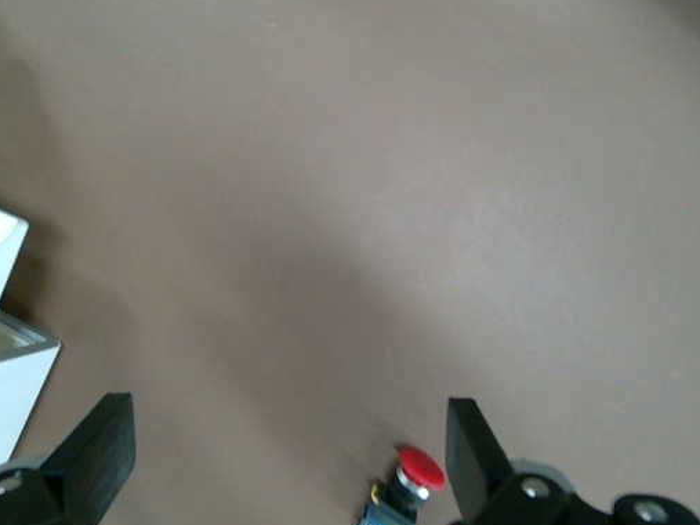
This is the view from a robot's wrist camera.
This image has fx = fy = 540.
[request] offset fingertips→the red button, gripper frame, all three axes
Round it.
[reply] Shift 8 centimeters right, 15 centimeters down and 21 centimeters forward.
